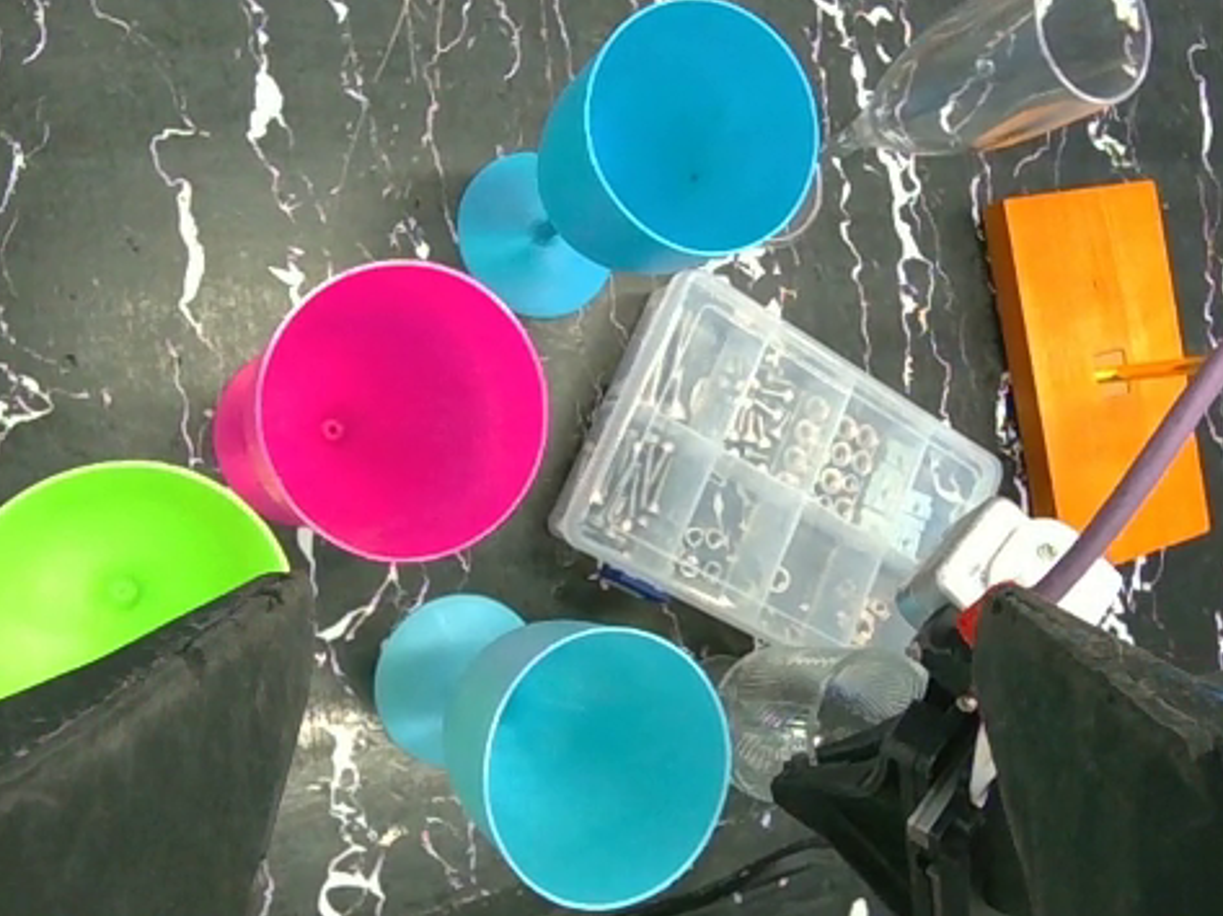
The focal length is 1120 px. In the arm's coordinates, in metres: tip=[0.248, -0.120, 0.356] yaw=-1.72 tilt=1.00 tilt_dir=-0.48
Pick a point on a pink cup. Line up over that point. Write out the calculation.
Pink cup: at (383, 412)
Spot straight below the gripper: (353, 559)
Error right in the image ~ 0.029 m
Error up in the image ~ 0.049 m
Image right, in the arm's axes = (cos(yaw), sin(yaw)) = (cos(-1.72), sin(-1.72)) = (-0.149, -0.989)
Image up, in the arm's axes = (-sin(yaw), cos(yaw)) = (0.989, -0.149)
Move = error right * image right + error up * image up = 0.029 * (-0.149, -0.989) + 0.049 * (0.989, -0.149) = (0.044, -0.036) m
Goal = tip + move = (0.248, -0.120) + (0.044, -0.036) = (0.292, -0.156) m
Length of the move = sqrt(0.044**2 + (-0.036)**2) = 0.057 m
Lined up before moving (within 0.02 m)? 0.057 >= 0.02, so no
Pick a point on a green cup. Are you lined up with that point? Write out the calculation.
Green cup: at (125, 542)
Spot straight below the gripper: (353, 559)
Error right in the image ~ -0.057 m
Error up in the image ~ 0.005 m
Image right, in the arm's axes = (cos(yaw), sin(yaw)) = (cos(-1.72), sin(-1.72)) = (-0.149, -0.989)
Image up, in the arm's axes = (-sin(yaw), cos(yaw)) = (0.989, -0.149)
Move = error right * image right + error up * image up = -0.057 * (-0.149, -0.989) + 0.005 * (0.989, -0.149) = (0.013, 0.056) m
Goal = tip + move = (0.248, -0.120) + (0.013, 0.056) = (0.261, -0.064) m
Length of the move = sqrt(0.013**2 + 0.056**2) = 0.057 m
Lined up (within 0.02 m)? 0.057 >= 0.02, so no
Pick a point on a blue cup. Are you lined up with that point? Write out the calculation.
Blue cup: at (665, 185)
Spot straight below the gripper: (353, 559)
Error right in the image ~ 0.135 m
Error up in the image ~ 0.143 m
Image right, in the arm's axes = (cos(yaw), sin(yaw)) = (cos(-1.72), sin(-1.72)) = (-0.149, -0.989)
Image up, in the arm's axes = (-sin(yaw), cos(yaw)) = (0.989, -0.149)
Move = error right * image right + error up * image up = 0.135 * (-0.149, -0.989) + 0.143 * (0.989, -0.149) = (0.121, -0.155) m
Goal = tip + move = (0.248, -0.120) + (0.121, -0.155) = (0.369, -0.275) m
Length of the move = sqrt(0.121**2 + (-0.155)**2) = 0.197 m
Lined up (within 0.02 m)? 0.197 >= 0.02, so no
